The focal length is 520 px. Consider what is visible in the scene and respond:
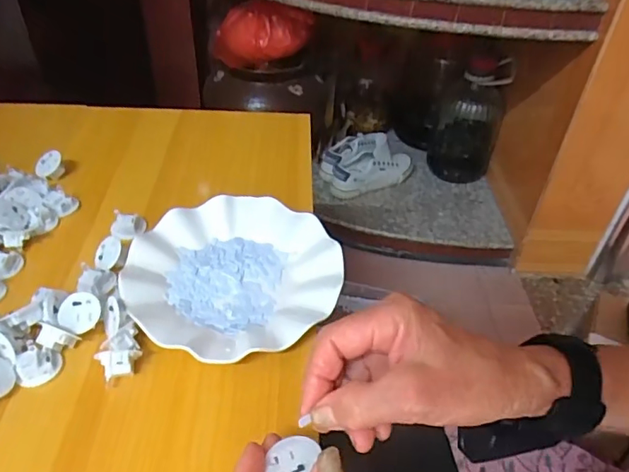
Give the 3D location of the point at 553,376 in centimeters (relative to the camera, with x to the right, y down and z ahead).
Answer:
(13.2, 7.8, 28.8)

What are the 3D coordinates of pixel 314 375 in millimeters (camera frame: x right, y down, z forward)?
(0, 78, 290)

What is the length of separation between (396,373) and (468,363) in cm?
3.7

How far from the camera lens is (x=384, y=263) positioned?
4.032 feet

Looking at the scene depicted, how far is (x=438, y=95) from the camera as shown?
56.60 inches

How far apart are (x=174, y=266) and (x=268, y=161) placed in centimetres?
34.6

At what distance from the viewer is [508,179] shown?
128.8 centimetres

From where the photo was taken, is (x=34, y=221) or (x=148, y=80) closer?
(x=34, y=221)

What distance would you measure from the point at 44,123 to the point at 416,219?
32.52 inches

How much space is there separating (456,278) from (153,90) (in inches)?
37.10

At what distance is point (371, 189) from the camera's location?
4.323ft

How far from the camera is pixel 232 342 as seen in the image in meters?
0.40

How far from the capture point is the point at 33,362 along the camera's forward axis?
1.248 ft

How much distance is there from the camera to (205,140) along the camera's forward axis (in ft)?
2.48

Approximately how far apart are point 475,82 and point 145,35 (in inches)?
32.39

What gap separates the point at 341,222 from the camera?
122.6cm

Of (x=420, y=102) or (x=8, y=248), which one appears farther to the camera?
(x=420, y=102)

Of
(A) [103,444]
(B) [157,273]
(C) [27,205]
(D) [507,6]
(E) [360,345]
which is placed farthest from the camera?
(D) [507,6]

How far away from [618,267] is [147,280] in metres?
1.12

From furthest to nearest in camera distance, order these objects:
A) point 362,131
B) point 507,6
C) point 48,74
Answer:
1. point 362,131
2. point 48,74
3. point 507,6

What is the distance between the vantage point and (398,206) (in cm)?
129.3

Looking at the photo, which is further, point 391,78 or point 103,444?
point 391,78

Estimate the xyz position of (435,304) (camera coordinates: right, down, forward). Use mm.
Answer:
(268, 151, 1153)
